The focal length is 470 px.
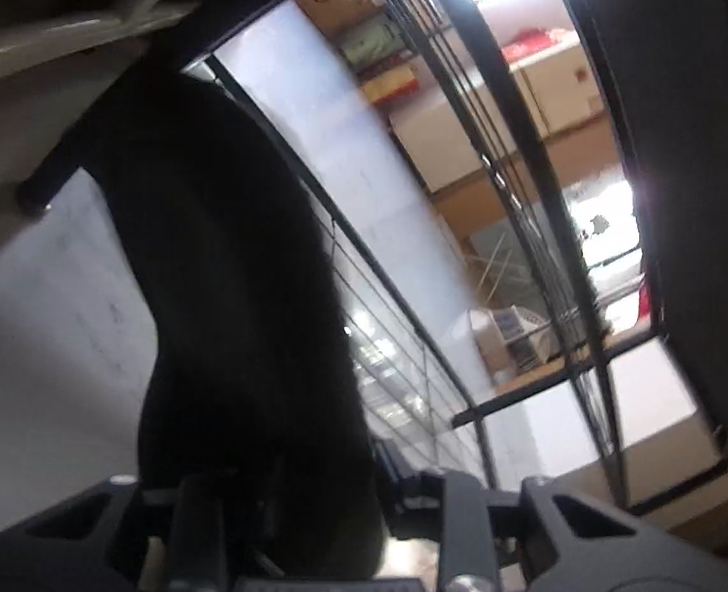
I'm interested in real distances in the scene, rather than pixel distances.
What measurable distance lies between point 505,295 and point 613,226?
3.529ft

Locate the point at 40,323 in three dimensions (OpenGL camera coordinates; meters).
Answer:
(-0.137, -0.009, -0.166)

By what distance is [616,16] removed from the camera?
0.384 m

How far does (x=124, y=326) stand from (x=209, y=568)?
0.185m

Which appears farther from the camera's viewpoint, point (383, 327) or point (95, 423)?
point (383, 327)

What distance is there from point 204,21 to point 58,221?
0.399 ft

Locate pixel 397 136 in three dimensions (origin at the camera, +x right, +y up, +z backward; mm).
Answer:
(199, 899, -2545)

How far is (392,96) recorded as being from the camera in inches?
105.31

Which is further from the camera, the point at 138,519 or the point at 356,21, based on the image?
the point at 356,21

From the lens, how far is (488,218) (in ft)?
8.848

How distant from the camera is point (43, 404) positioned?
151mm

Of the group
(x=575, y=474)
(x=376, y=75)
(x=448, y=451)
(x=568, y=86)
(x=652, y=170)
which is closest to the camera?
(x=652, y=170)

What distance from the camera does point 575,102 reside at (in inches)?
89.52

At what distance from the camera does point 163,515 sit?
0.269ft

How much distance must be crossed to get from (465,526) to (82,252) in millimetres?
217

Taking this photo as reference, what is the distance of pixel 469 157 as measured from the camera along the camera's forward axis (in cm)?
256.8

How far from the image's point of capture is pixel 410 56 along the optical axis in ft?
8.445
